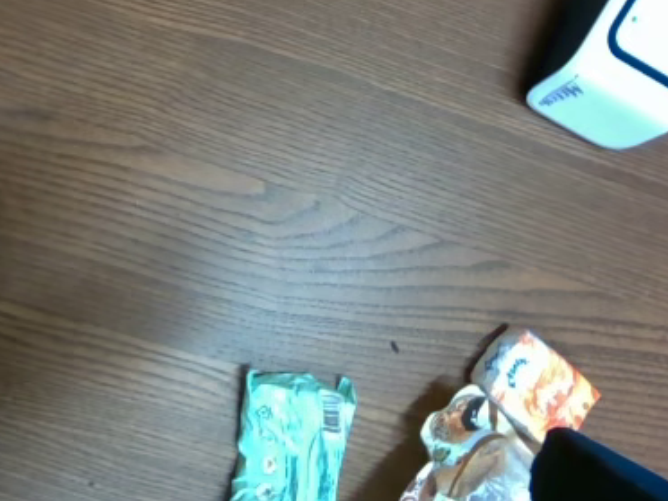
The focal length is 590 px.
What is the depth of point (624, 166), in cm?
43.8
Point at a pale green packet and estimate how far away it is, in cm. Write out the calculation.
Location: (295, 410)
Edges: (237, 466), (339, 479)
Size in the image = sqrt((339 - 237)**2 + (479 - 466)**2) = 103 px
Actual size ~ 6.4 cm
Depth = focal length * actual size / size in the image = 590 * 6.4 / 103 = 36.7 cm
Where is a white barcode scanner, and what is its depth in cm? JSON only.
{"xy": [667, 4], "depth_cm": 35.9}
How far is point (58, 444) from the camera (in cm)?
37.1
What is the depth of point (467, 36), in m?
0.422
